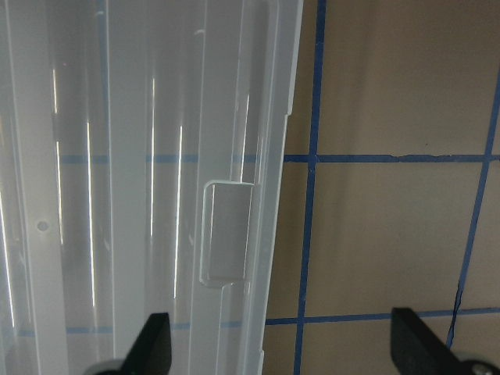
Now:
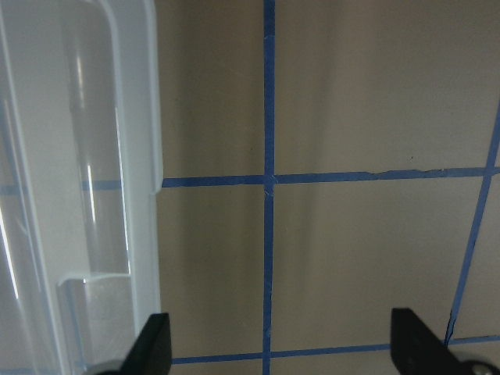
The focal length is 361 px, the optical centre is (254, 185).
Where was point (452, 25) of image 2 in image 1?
[457, 40]
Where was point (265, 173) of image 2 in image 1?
[309, 152]
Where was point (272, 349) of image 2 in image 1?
[305, 315]
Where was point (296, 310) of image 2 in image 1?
[328, 277]
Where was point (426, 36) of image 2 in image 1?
[438, 48]
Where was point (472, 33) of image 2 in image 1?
[471, 47]
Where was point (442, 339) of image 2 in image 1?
[451, 309]
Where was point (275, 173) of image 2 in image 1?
[317, 153]
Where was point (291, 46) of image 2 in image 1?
[336, 51]
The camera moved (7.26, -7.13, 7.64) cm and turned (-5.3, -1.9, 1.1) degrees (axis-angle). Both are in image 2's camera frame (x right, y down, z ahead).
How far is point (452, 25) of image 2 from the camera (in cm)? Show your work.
In image 1: (457, 40)
Lens distortion: small
Corrected for the turn = (457, 40) rotated by (5.3, 1.9, -1.1) degrees = (479, -8)
Disparity in y = -8 − 25 = -33 px
Pixels from centre = -8 − 185 = -193 px
Depth = (focal length × move down − pixels from centre × move ahead) ÷ disparity = (361 × (-7.13) − (-193) × 7.64) ÷ (-33) = (-2573.93 − (-1474.52)) ÷ (-33) = -1099.41 ÷ (-33) = 33.3 cm
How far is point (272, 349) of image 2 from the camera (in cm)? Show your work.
In image 1: (305, 315)
Lens distortion: small
Corrected for the turn = (305, 315) rotated by (5.3, 1.9, -1.1) degrees = (318, 278)
Disparity in y = 278 − 349 = -71 px
Pixels from centre = 278 − 185 = 93 px
Depth = (focal length × move down − pixels from centre × move ahead) ÷ disparity = (361 × (-7.13) − 93 × 7.64) ÷ (-71) = (-2573.93 − 710.52) ÷ (-71) = -3284.45 ÷ (-71) = 46.3 cm
